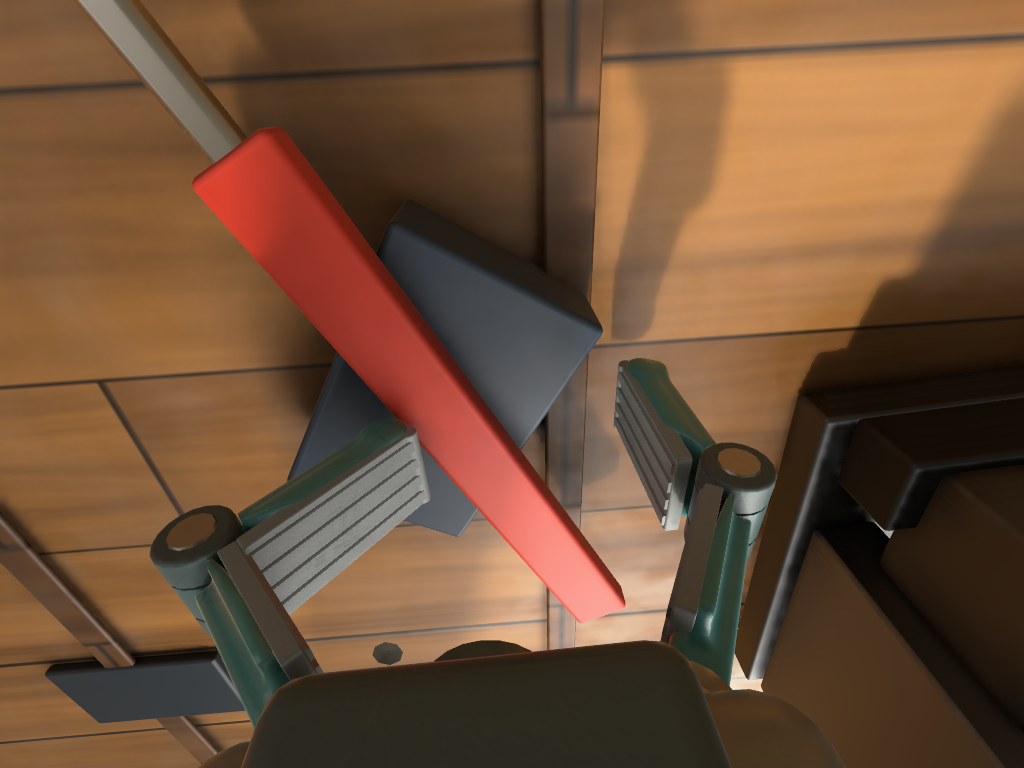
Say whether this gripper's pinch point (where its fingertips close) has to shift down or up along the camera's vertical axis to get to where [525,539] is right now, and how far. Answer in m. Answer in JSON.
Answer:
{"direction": "down", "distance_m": 0.040}

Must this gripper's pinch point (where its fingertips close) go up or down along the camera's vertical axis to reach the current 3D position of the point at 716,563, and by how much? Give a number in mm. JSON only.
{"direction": "down", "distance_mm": 20}

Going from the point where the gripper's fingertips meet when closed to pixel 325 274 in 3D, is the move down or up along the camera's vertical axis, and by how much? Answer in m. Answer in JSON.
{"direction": "up", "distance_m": 0.033}

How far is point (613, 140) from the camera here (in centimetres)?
12.3

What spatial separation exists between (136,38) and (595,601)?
0.188 m

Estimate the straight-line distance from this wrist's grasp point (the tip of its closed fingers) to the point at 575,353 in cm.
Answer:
3.2

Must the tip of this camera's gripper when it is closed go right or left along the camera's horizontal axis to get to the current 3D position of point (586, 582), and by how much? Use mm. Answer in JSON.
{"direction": "right", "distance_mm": 32}

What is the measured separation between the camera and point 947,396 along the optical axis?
0.521 feet

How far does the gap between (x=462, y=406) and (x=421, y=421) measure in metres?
0.012

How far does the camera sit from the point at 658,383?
4.85 inches

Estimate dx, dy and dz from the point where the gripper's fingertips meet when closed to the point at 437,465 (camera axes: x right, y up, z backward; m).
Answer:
(-0.017, -0.015, -0.005)

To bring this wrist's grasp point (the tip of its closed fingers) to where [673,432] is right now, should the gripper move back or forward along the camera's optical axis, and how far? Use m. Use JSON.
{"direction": "back", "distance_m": 0.029}

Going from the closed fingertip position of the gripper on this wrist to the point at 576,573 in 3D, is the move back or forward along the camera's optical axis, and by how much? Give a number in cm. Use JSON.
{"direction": "forward", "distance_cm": 2.1}

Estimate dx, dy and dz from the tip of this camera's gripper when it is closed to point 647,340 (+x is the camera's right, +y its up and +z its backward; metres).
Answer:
(0.052, 0.025, -0.020)

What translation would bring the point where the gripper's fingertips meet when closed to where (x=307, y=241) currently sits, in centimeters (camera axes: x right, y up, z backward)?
(-3.6, 3.9, 4.2)

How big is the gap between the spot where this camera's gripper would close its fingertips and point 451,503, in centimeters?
3.5

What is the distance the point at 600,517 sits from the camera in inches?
7.92

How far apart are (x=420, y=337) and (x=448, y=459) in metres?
0.037

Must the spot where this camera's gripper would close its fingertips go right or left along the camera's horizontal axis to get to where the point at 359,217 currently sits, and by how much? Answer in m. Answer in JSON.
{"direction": "left", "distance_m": 0.037}

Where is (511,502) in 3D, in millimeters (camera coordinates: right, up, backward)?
(0, -35, -137)
